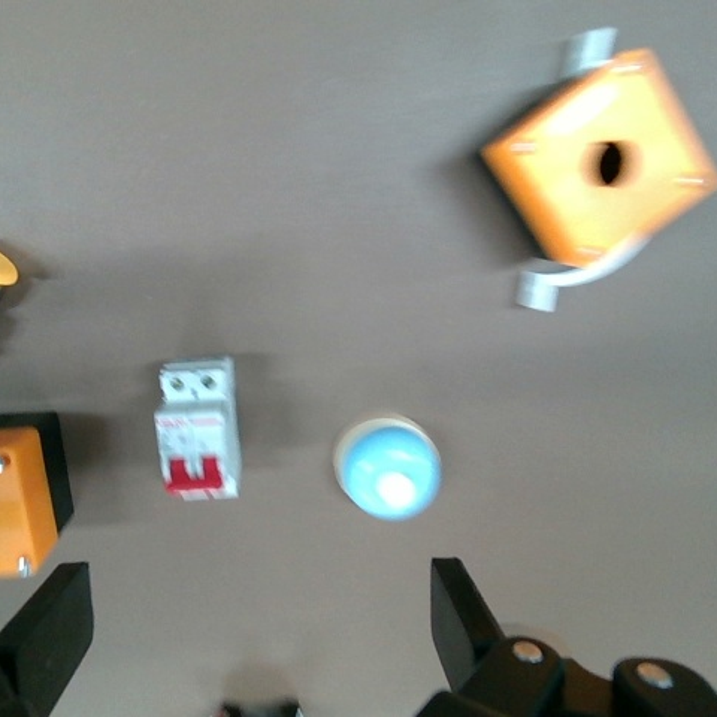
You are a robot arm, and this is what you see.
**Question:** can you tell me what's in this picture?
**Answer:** it's a view of a grey surface with a white circuit breaker, a shiny blue dome, a couple of orange and black boxes and some partly visible items, with black gripper fingers at the bottom.

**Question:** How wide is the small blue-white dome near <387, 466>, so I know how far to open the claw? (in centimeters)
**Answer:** 6.8 cm

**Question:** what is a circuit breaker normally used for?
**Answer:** it cuts off the electricity when there's an overload or a short circuit.

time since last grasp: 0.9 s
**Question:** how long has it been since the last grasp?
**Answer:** 0.9 seconds

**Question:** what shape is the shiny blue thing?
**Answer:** it's a rounded dome that looks circular from here.

